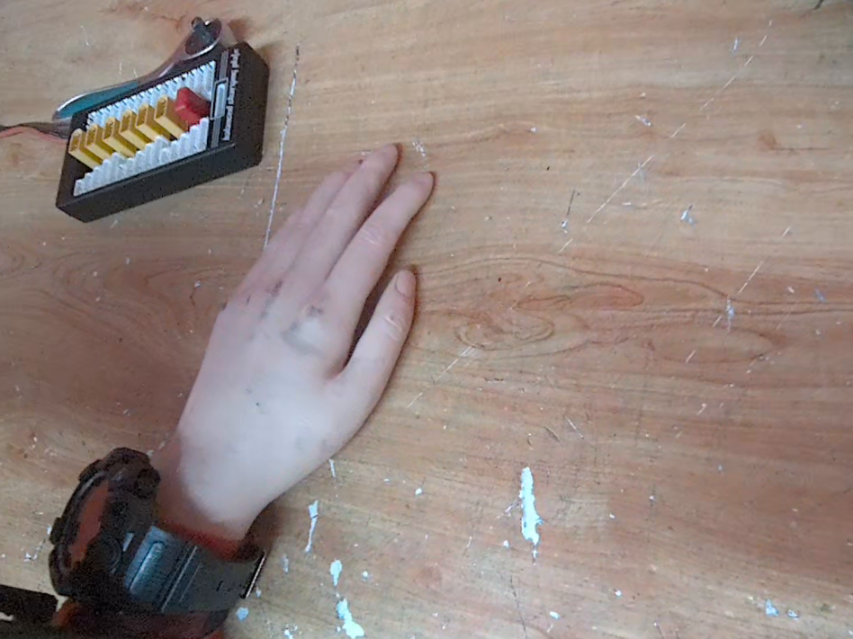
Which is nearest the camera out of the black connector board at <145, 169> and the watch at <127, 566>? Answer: the watch
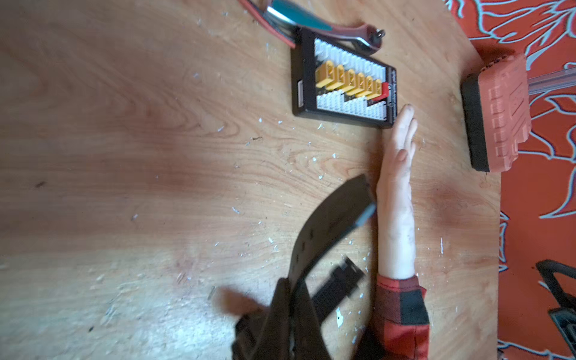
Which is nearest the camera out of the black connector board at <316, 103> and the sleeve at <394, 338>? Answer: the black connector board
